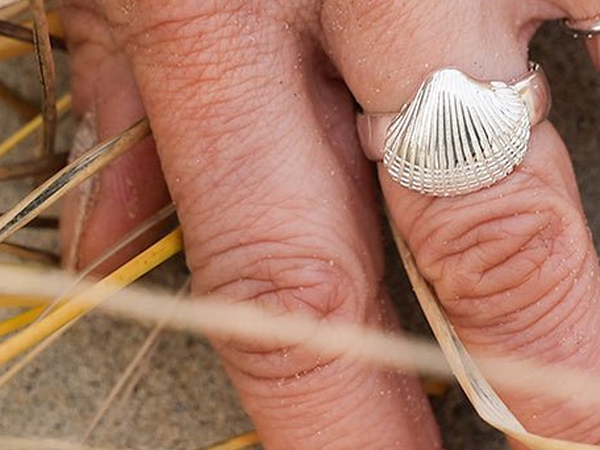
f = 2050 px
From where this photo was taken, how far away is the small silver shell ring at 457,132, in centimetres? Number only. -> 21.5
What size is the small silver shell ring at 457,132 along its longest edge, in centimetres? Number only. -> 2.0
